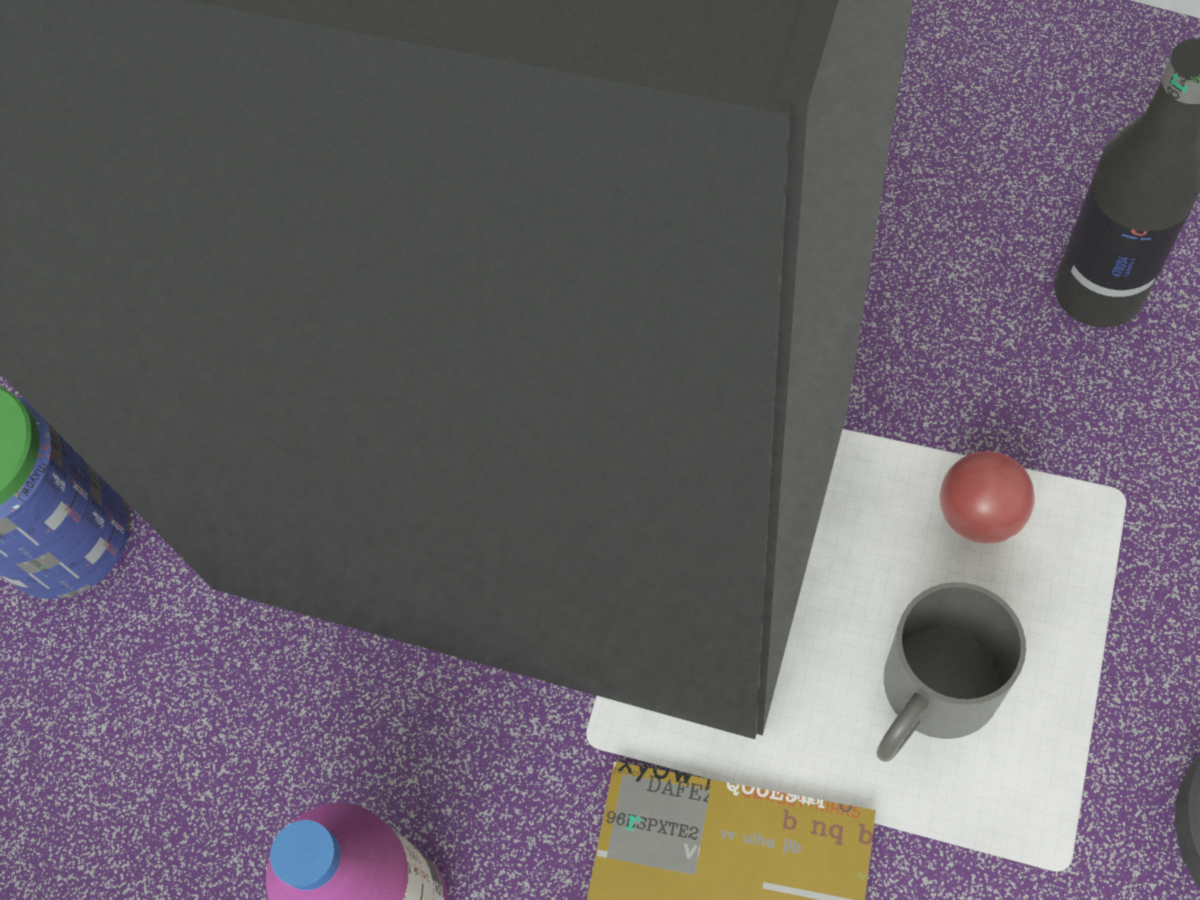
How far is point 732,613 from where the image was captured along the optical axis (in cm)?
65.6

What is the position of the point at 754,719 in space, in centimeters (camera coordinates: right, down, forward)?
(8.8, 15.3, 81.7)

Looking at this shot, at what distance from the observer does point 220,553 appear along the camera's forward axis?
0.839 metres

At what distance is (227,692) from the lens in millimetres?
900

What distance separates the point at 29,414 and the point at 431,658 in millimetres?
279

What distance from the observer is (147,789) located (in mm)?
879

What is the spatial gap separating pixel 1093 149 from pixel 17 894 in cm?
85.7

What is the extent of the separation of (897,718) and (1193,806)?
170mm

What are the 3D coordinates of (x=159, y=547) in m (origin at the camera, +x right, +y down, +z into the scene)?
(-0.290, 0.064, 0.946)

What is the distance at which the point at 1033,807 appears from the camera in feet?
2.721

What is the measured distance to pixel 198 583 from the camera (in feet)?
3.062

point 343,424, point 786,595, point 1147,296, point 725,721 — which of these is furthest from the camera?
point 1147,296

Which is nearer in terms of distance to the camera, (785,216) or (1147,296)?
(785,216)

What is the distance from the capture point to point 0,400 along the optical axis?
0.832 m

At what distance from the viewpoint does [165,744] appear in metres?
0.890

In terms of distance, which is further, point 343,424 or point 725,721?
point 725,721

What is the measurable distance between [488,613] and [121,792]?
0.915 ft
